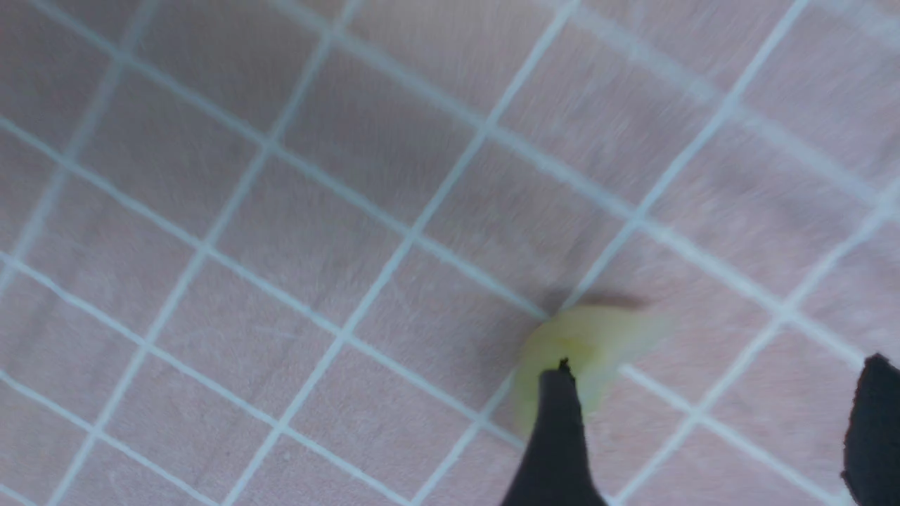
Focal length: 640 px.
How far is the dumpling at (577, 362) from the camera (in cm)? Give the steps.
Physical size: about 2.8 cm
Edges: (538, 327), (606, 389)
Apparent size = sqrt((606 - 538)^2 + (389 - 327)^2) = 92 px
Depth = focal length * physical size / apparent size = 640 * 2.8 / 92 = 19.5 cm
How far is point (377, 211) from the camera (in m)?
0.18
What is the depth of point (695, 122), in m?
0.17
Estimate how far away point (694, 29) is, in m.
0.17
